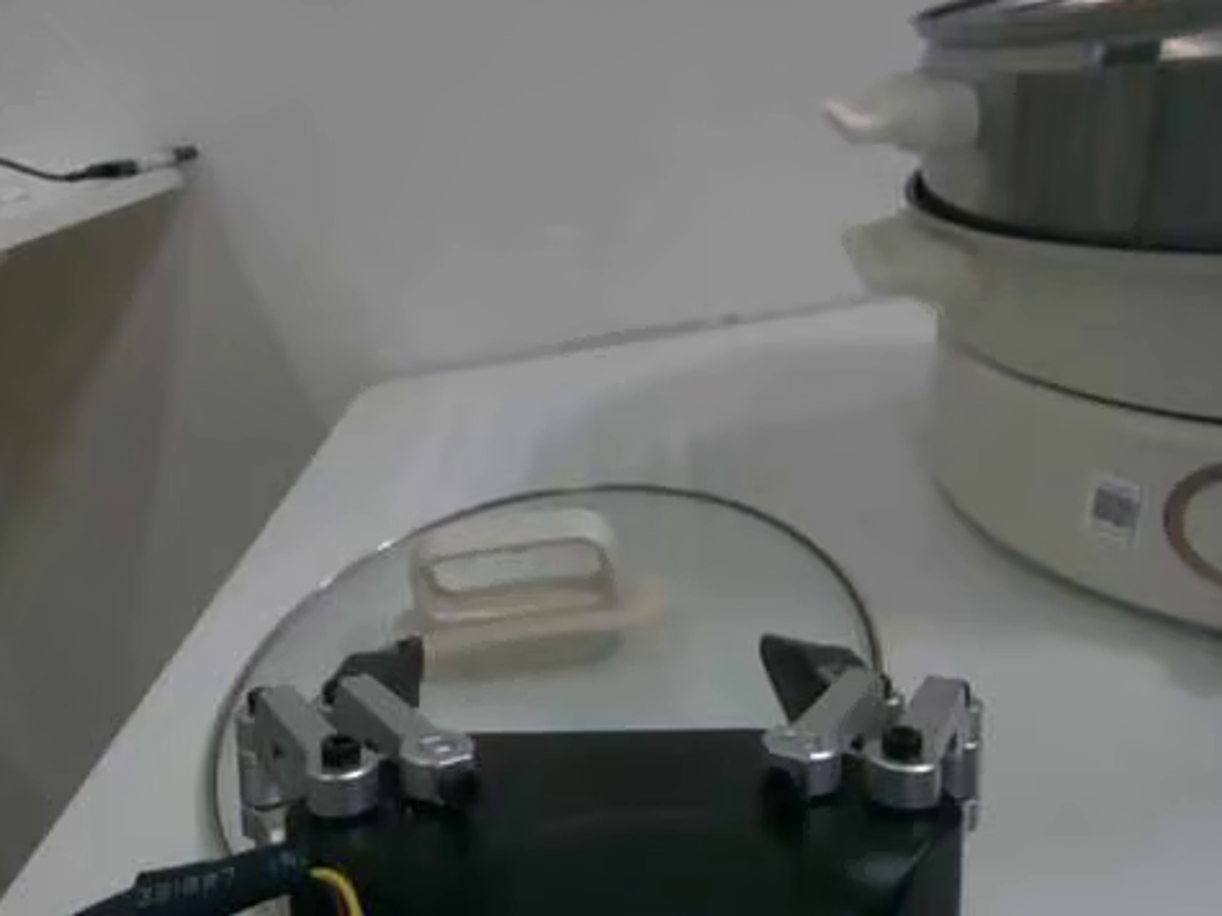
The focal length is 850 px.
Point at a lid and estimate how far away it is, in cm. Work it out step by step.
Location: (729, 577)
Edge pixels: (292, 613), (861, 603)
Size in pixels = sqrt((861 - 292)^2 + (613 - 603)^2) = 569 px
Physical size: about 28.1 cm
Distance from the camera = focal length * physical size / size in pixels = 850 * 28.1 / 569 = 42.0 cm
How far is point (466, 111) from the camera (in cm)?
65.4
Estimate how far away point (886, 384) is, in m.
0.549
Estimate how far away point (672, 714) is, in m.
0.333
